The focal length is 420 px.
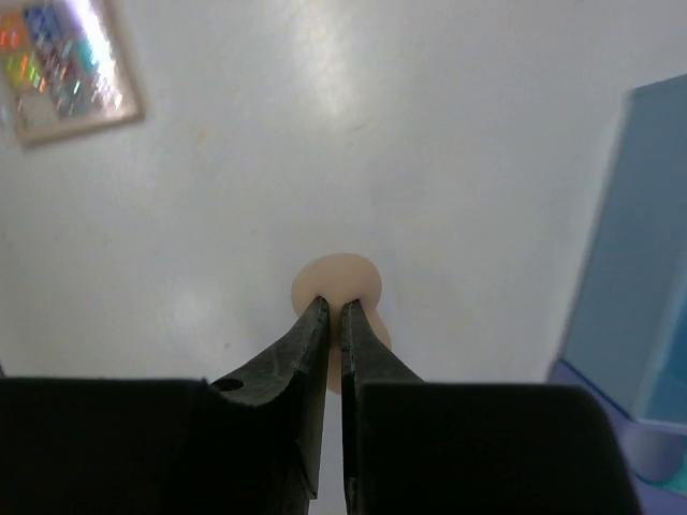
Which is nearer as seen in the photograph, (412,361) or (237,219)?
(237,219)

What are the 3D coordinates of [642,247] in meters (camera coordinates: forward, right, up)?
(0.211, 0.146, 0.004)

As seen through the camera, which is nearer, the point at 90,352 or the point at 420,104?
the point at 420,104

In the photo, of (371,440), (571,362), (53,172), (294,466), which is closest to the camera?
(371,440)

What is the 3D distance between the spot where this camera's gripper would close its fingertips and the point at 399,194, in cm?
11.4

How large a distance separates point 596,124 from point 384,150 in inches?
4.86

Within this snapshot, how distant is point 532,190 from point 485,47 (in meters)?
0.09

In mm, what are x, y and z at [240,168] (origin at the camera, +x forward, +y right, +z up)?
(237, -63, 48)

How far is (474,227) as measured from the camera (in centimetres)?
25.0

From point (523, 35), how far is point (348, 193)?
0.13m

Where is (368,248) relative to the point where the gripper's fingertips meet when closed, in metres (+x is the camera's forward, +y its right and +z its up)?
(0.101, 0.015, 0.023)

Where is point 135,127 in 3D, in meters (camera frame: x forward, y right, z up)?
(0.230, -0.120, 0.070)

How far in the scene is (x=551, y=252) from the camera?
255 millimetres

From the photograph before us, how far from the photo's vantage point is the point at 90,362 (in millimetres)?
257

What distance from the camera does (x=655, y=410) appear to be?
8.28 inches

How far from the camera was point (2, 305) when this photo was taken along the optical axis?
24.8cm

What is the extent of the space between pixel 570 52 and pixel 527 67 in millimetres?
25

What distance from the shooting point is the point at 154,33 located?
8.69 inches

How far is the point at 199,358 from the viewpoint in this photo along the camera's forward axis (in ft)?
0.85

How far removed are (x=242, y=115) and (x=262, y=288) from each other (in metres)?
0.10

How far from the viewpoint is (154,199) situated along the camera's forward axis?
0.783 feet

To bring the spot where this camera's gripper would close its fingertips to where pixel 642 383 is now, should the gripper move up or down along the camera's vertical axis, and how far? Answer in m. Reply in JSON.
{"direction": "down", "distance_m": 0.042}

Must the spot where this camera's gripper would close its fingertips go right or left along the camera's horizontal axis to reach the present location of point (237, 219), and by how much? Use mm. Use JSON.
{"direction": "left", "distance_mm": 61}

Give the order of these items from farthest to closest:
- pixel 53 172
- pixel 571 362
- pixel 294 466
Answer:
pixel 571 362, pixel 53 172, pixel 294 466

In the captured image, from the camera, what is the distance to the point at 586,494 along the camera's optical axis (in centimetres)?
2.9

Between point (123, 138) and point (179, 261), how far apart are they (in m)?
0.07

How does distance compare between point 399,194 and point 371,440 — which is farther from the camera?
point 399,194
